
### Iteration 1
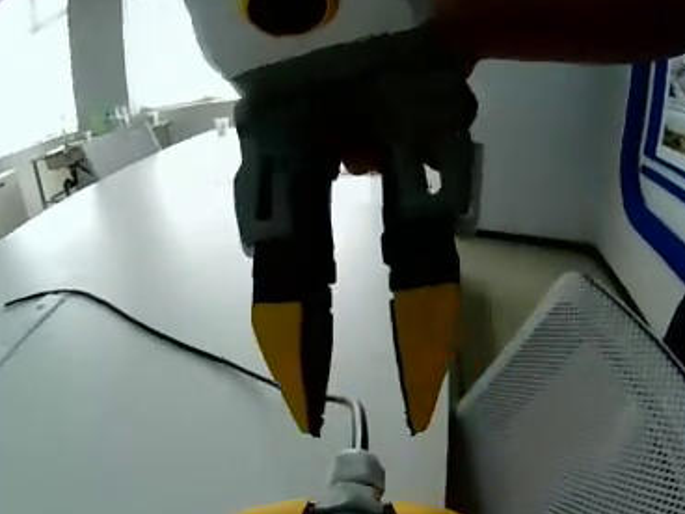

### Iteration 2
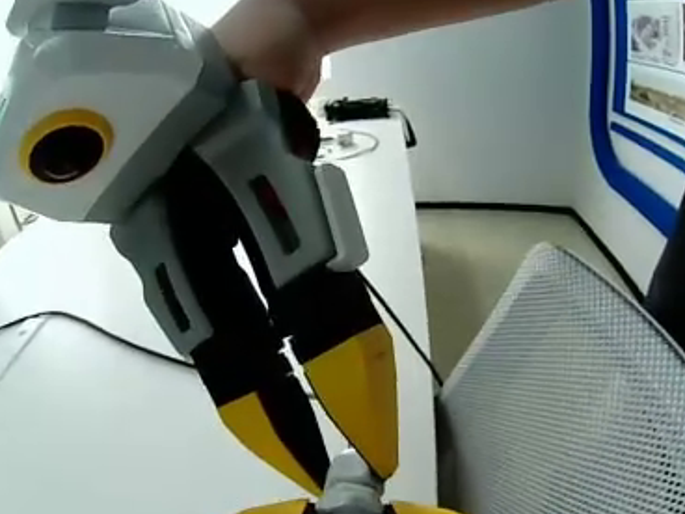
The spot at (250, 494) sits 25.2 centimeters from the camera.
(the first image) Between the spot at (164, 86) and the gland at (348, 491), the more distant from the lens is the spot at (164, 86).
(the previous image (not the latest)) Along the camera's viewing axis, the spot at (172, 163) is 134.9 centimeters out.
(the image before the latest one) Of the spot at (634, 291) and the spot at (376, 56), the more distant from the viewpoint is the spot at (634, 291).
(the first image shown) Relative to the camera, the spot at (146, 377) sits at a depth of 36.7 centimeters.
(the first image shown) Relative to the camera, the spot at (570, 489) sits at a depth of 17.9 centimeters.
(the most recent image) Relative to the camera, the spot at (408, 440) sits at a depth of 28.8 centimeters.
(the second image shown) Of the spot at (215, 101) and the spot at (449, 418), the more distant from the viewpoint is the spot at (449, 418).
